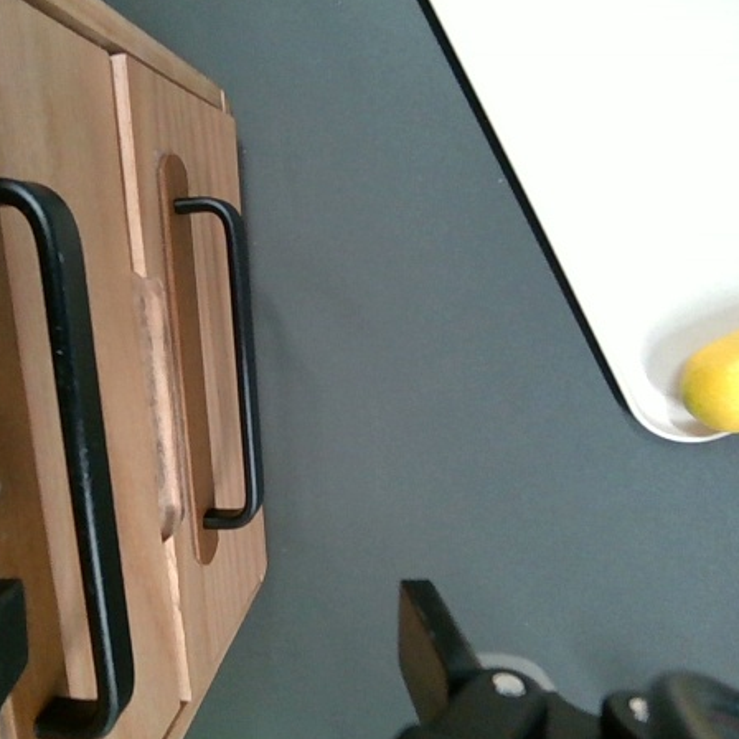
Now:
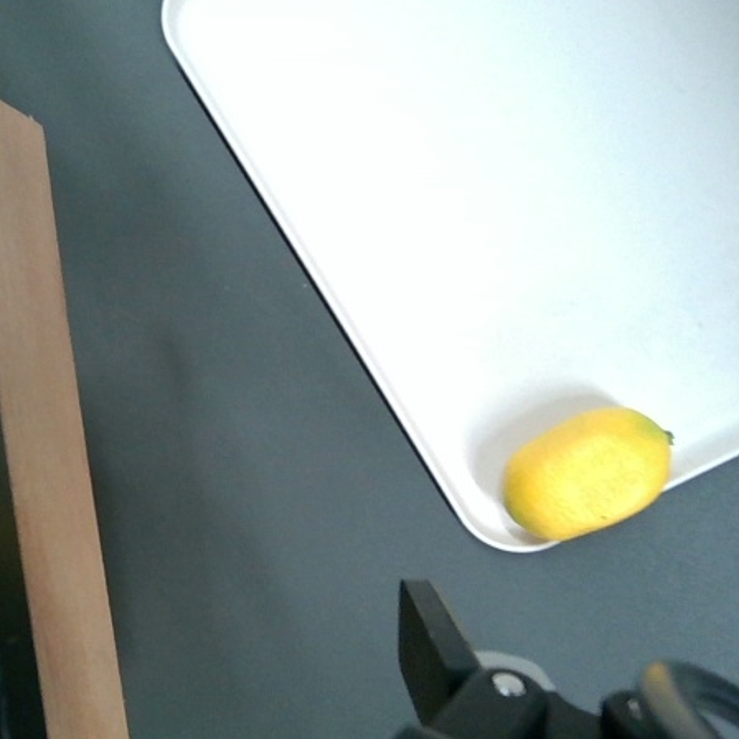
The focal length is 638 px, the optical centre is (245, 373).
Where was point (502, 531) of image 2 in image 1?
[666, 423]
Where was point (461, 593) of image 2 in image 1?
[615, 476]
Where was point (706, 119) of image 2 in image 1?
out of view
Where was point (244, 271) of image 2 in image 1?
[439, 163]
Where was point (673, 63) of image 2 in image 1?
out of view
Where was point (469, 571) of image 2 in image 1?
[626, 457]
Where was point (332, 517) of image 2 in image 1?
[499, 401]
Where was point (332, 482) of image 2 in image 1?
[503, 369]
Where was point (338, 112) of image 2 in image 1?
[558, 2]
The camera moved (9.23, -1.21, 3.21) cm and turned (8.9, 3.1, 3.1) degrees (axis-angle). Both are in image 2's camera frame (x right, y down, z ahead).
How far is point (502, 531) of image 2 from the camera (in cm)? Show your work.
Same point in image 1: (666, 423)
Lens distortion: small
With the camera's turn undone = (666, 423) rotated by (-8.9, -3.1, -3.1) degrees = (631, 499)
Disparity in x = 631 - 502 = 129 px
Pixels from centre = 631 - 245 = 386 px
Depth = (focal length * move right - pixels from centre * move ahead) / disparity = (638 * 9.23 - 386 * 3.21) / 129 = (5888.74 - 1239.06) / 129 = 4649.68 / 129 = 36.0 cm
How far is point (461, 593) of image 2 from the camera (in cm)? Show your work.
Same point in image 1: (615, 476)
Lens distortion: small
With the camera's turn undone = (615, 476) rotated by (-8.9, -3.1, -3.1) degrees = (590, 557)
Disparity in x = 590 - 461 = 129 px
Pixels from centre = 590 - 245 = 345 px
Depth = (focal length * move right - pixels from centre * move ahead) / disparity = (638 * 9.23 - 345 * 3.21) / 129 = (5888.74 - 1107.45) / 129 = 4781.29 / 129 = 37.1 cm
